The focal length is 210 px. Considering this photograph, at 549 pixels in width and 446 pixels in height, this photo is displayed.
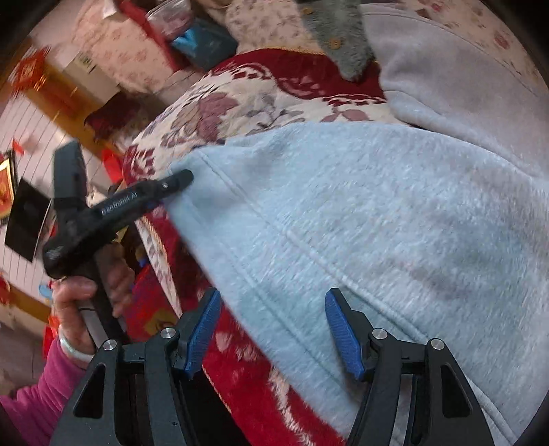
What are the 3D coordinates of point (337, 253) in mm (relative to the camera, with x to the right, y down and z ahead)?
(42, 10, 128)

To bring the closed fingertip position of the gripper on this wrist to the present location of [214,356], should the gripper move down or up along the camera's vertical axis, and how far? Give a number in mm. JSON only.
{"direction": "down", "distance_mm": 70}

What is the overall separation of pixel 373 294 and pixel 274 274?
0.066 metres

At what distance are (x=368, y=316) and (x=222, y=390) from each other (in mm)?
134

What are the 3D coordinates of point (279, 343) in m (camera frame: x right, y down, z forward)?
(0.005, 0.063, 0.114)

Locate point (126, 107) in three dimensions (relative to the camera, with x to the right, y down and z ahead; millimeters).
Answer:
(-886, -785, 875)

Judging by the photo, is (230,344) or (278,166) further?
(278,166)

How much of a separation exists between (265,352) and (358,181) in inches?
5.21

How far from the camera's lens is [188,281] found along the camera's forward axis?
8.74 inches

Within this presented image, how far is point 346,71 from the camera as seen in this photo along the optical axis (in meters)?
0.275

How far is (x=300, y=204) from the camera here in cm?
16.0

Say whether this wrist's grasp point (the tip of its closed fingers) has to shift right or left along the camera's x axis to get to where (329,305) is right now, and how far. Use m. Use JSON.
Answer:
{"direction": "right", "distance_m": 0.030}

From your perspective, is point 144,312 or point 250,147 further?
point 144,312

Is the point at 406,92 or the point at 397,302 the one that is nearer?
the point at 397,302

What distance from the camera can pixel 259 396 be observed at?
0.120 metres

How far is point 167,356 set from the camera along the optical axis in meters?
0.062

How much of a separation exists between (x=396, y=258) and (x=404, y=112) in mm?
176

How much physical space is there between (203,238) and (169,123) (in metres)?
0.379

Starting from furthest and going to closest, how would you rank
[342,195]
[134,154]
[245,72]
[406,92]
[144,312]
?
[144,312] > [134,154] > [245,72] > [406,92] > [342,195]

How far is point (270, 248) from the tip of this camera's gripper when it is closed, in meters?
0.038

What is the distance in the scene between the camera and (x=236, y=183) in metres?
0.200

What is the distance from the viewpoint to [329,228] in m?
0.139

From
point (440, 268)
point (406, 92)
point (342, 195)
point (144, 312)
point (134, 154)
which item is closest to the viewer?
point (440, 268)

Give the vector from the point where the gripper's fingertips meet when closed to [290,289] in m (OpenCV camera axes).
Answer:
(0.011, -0.003, 0.003)

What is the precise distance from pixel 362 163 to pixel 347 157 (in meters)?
0.015

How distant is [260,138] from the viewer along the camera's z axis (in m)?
0.219

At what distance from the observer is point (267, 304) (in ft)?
0.433
